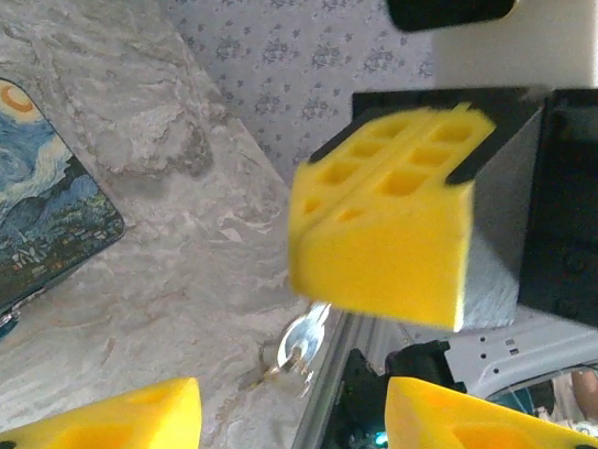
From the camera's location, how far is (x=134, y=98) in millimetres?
512

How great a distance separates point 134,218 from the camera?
0.414 m

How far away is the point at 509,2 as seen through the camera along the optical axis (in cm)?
10.0

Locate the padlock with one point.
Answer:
(308, 336)

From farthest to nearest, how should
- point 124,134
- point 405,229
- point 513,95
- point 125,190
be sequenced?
point 124,134 → point 125,190 → point 513,95 → point 405,229

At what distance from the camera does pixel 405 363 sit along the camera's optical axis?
1.569 ft

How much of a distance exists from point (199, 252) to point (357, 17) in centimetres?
44.7

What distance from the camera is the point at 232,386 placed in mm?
406

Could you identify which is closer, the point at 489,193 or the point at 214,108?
the point at 489,193

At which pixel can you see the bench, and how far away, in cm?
[205, 228], 49.9 cm

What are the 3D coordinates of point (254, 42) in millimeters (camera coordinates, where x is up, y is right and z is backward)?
(303, -75, -725)

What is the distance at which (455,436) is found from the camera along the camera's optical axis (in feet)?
0.225

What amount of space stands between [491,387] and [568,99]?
403 mm

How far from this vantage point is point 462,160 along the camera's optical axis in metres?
0.084

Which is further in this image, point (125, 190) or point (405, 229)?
point (125, 190)

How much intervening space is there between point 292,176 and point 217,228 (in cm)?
28.0

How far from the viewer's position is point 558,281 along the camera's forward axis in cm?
10.3

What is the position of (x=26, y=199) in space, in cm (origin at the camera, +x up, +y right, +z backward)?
(1.5, -16.0, -24.4)

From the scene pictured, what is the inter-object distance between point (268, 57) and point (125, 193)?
1.340 ft
